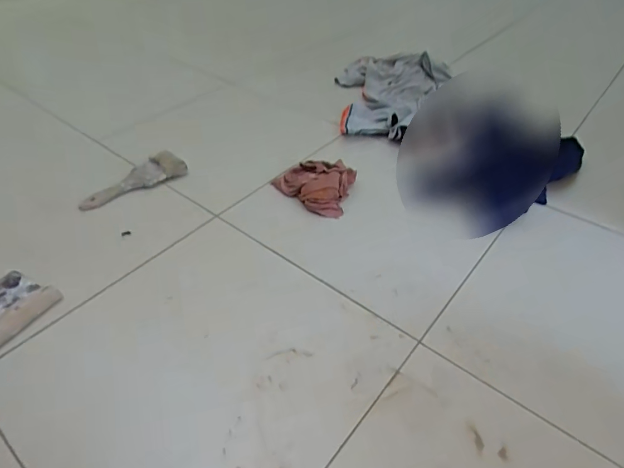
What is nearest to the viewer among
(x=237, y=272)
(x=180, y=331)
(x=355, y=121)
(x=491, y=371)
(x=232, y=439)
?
(x=232, y=439)

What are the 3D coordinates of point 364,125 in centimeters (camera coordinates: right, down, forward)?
(12.0, -24.7, 96.4)

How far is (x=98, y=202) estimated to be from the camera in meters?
0.755

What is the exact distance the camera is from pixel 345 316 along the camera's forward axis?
0.583m

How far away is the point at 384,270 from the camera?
644 mm

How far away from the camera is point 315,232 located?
2.385 ft

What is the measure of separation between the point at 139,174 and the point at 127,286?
265 mm

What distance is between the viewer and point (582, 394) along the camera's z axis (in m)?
0.493

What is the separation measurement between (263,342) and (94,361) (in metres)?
0.217

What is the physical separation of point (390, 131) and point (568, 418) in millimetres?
653

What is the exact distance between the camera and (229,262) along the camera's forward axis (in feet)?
2.156

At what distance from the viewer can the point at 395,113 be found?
0.939m

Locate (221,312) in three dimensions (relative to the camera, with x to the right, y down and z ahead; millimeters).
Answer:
(-128, 110, 595)

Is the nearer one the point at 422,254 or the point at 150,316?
the point at 150,316

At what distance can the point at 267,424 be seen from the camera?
1.560ft

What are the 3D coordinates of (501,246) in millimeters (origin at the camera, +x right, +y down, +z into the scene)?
(306, 20, 681)

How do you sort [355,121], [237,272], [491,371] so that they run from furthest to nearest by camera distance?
[355,121] > [237,272] > [491,371]

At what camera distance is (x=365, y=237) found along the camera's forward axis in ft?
2.291

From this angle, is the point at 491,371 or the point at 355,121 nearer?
the point at 491,371

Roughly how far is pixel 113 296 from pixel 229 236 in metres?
0.195

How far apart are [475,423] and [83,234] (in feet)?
2.152

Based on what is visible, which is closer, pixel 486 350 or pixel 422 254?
pixel 486 350

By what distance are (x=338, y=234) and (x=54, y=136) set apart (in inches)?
28.87
